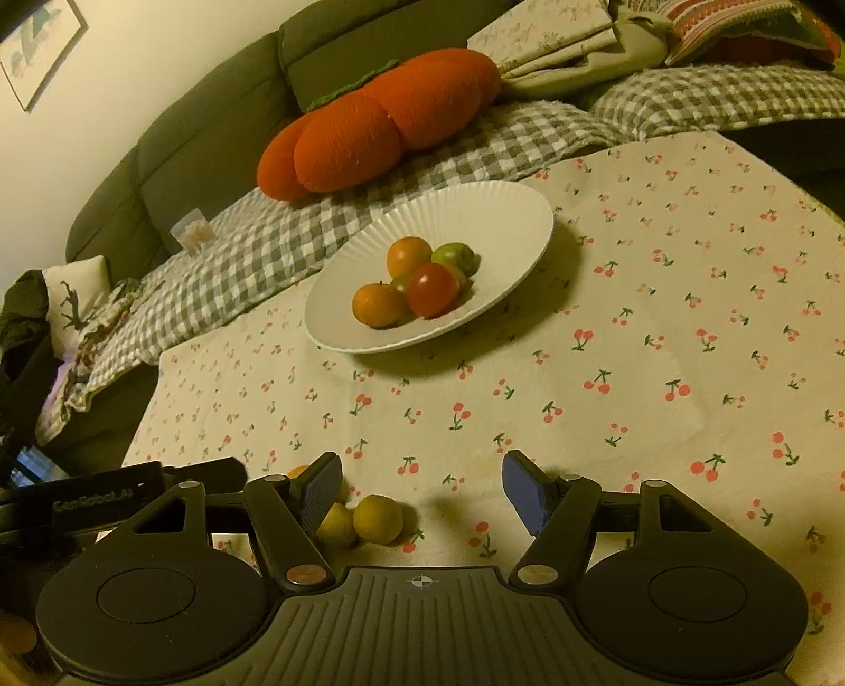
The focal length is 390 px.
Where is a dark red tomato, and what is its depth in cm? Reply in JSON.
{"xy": [432, 286], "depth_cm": 25.5}
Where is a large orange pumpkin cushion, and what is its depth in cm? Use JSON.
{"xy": [344, 144], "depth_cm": 36.5}
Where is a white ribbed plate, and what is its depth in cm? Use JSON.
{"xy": [503, 220], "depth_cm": 30.3}
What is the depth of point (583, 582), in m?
0.05
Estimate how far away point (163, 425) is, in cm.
39.6
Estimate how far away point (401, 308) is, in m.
0.27
